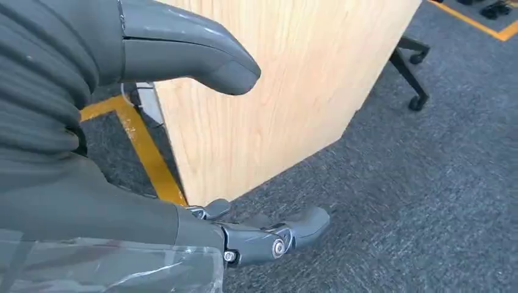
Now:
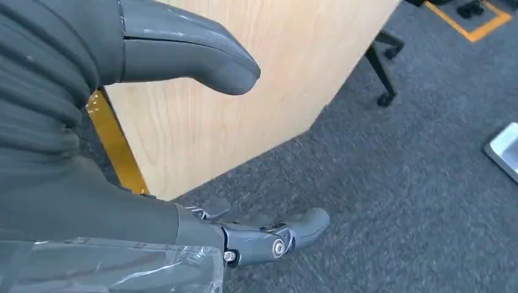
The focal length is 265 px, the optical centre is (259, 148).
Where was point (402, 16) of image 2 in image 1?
[423, 23]
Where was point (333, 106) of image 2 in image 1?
[363, 114]
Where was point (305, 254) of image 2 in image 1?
[351, 266]
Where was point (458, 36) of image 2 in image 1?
[486, 36]
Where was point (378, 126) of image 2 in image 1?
[413, 130]
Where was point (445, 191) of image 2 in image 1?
[499, 194]
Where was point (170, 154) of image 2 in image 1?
[209, 161]
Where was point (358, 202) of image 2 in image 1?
[402, 209]
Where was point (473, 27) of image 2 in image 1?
[501, 27]
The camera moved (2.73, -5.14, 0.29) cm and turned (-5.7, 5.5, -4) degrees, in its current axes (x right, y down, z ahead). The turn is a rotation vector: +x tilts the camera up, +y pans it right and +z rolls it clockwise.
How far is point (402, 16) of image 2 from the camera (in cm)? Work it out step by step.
Match in image 1: (423, 23)
Lens distortion: small
Without the rotation = (423, 23) rotated by (5.7, -5.5, 4) degrees = (406, 8)
Parallax in y = 8 - 16 = -8 px, too small to triangulate
Depth by eye ≈ 174.8 cm
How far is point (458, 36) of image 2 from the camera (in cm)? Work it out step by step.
Match in image 1: (486, 36)
Lens distortion: small
Without the rotation = (486, 36) rotated by (5.7, -5.5, 4) degrees = (461, 29)
Parallax in y = 29 - 36 = -7 px, too small to triangulate
Depth by eye ≈ 184.8 cm
